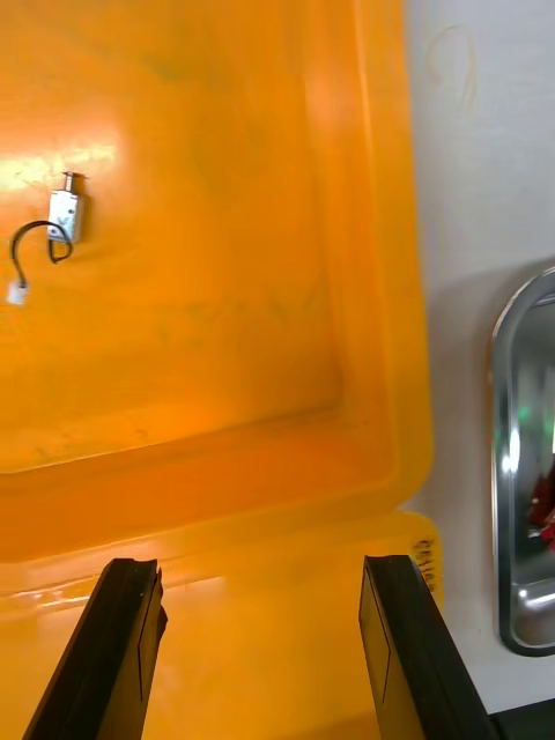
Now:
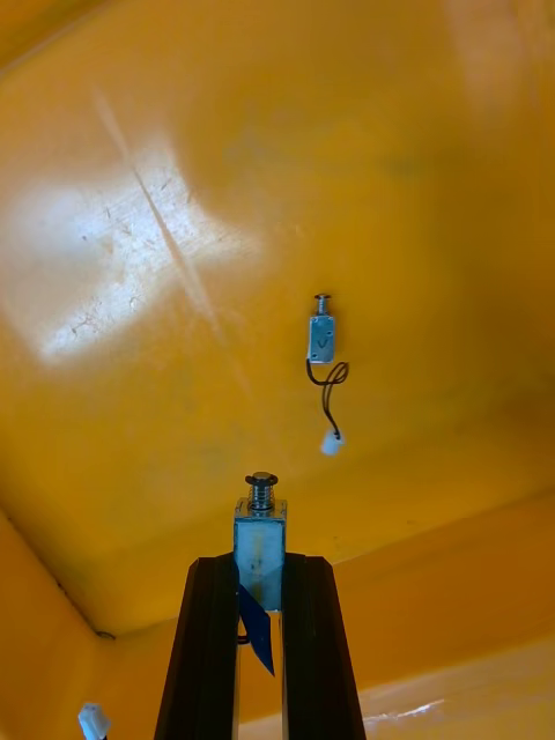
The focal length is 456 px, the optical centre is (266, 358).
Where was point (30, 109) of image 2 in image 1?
out of view
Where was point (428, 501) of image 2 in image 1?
[159, 412]
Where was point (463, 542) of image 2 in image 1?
[182, 455]
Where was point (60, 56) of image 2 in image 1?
out of view
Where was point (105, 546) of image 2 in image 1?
out of view
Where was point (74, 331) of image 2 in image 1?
out of view
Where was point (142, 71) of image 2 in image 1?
out of view
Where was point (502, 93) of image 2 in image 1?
[266, 28]
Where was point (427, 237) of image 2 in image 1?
[183, 146]
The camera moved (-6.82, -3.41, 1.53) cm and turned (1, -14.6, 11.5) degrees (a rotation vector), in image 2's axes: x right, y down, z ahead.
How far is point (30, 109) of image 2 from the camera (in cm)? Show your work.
Match in image 1: out of view, so can't triangulate
Depth by eye ≈ 17.7 cm
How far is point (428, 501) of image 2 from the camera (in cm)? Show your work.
Match in image 1: (159, 412)
Lens distortion: small
With the camera's turn undone = (159, 412) rotated by (-1, 14.6, -11.5) degrees = (290, 427)
Disparity in x = 290 − 428 = -138 px
Pixels from centre = 290 − 266 = 24 px
Depth = (focal length × move right − pixels from centre × move ahead) / disparity = (456 × (-6.82) − 24 × 1.53) / (-138) = (-3109.92 − 36.72) / (-138) = -3146.64 / (-138) = 22.8 cm
